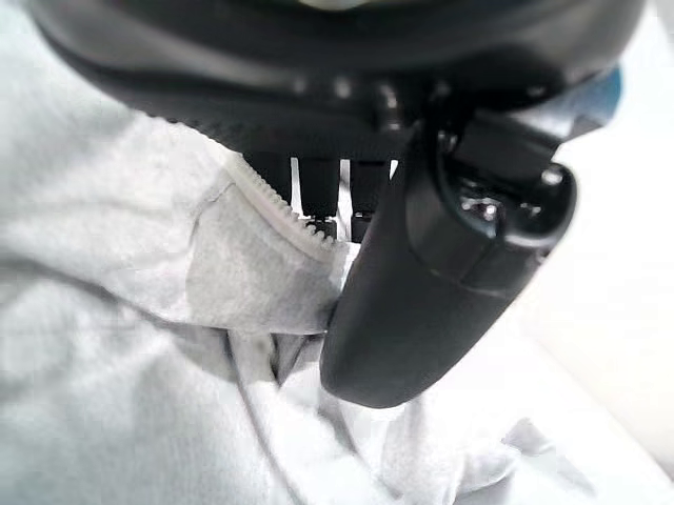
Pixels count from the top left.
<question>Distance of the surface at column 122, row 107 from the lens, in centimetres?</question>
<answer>~12.4 cm.</answer>
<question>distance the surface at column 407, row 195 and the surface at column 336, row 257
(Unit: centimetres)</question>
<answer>~5.7 cm.</answer>
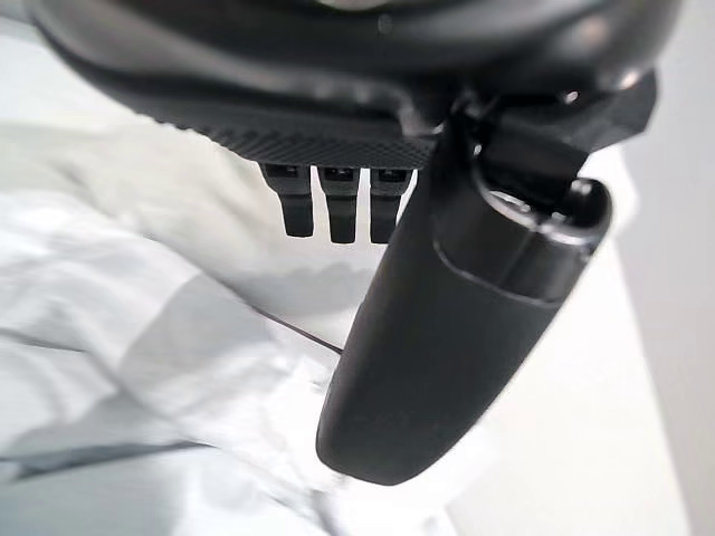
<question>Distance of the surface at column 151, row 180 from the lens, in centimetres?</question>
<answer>~21.2 cm.</answer>
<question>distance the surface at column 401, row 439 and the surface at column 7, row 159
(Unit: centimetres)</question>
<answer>~23.3 cm.</answer>
